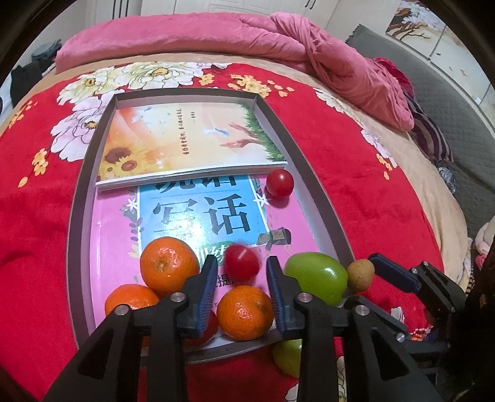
The red tomato seen at x=279, y=180 is staying where it is; to get the green apple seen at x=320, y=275 there, must it go farther from the camera or closer to it? -> farther
Does the width of the red tomato seen at x=279, y=180 exceed 6 cm? (Y/N) -> N
Vertically in the frame, which direction is the green apple from the red tomato seen at x=279, y=180: down or up? -> down
